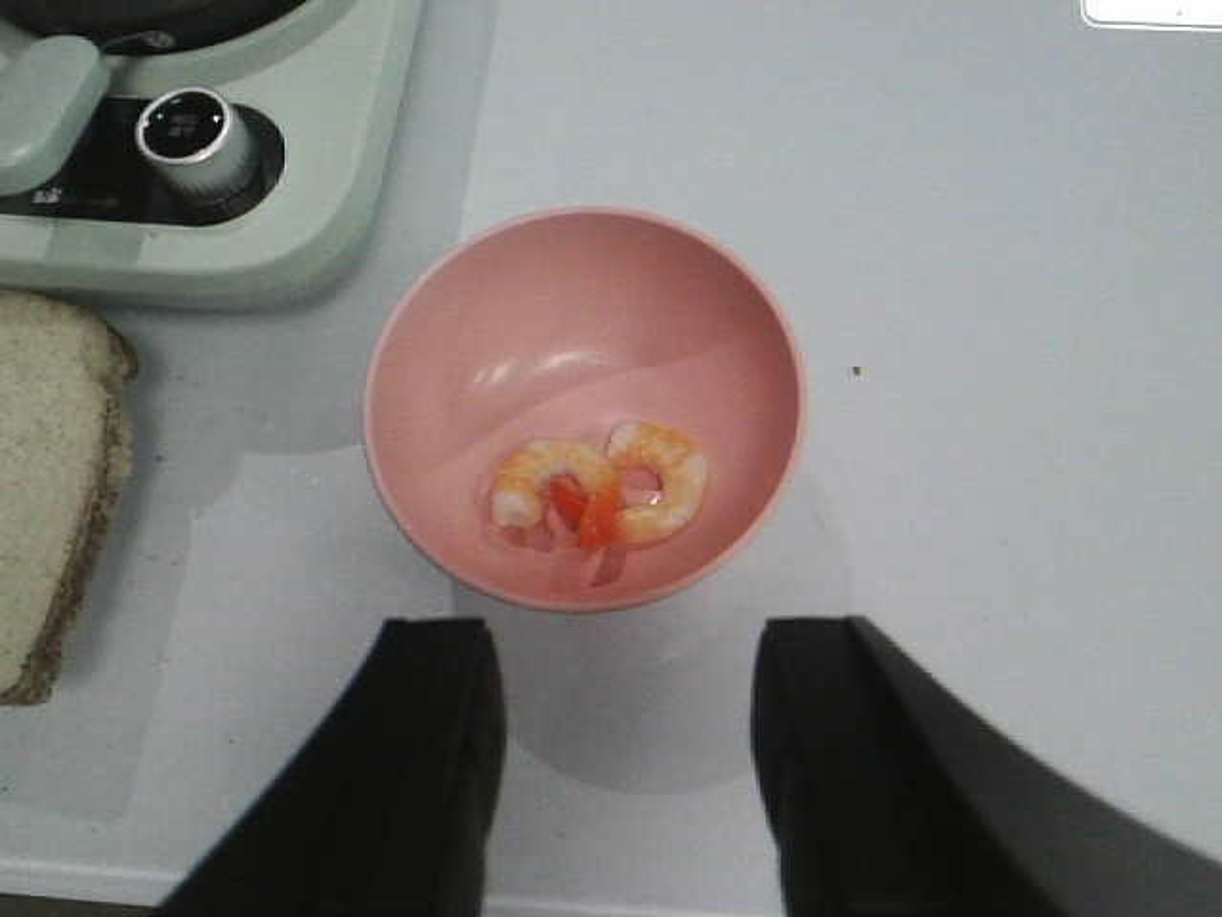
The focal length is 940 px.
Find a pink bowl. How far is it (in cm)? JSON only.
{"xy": [569, 323], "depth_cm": 33.7}
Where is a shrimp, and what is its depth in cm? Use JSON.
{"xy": [663, 449], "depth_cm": 32.4}
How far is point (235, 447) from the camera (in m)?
0.350
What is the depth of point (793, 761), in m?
0.092
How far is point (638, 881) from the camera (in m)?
0.290
